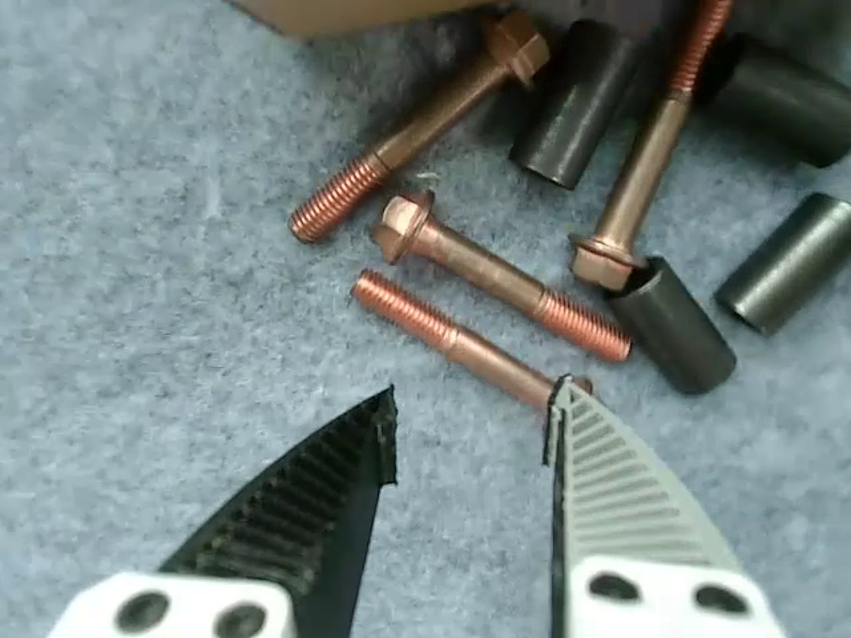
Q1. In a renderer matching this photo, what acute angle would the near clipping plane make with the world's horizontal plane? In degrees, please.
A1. approximately 17°

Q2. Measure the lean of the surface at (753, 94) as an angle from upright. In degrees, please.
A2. approximately 75°

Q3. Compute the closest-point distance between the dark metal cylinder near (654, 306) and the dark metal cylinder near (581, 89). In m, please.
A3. approximately 0.028 metres

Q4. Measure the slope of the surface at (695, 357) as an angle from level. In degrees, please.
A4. approximately 0°

